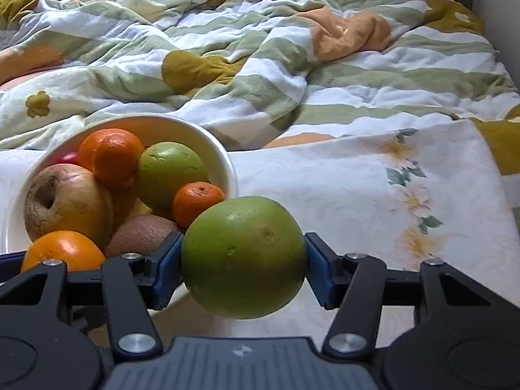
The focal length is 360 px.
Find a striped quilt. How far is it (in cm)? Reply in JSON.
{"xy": [279, 59], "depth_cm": 64.1}
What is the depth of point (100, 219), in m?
0.226
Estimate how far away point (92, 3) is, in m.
0.833
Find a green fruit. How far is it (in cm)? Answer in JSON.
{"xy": [245, 259], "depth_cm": 11.2}
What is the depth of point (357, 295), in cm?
7.5
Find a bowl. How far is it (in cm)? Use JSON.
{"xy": [151, 127], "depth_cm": 31.0}
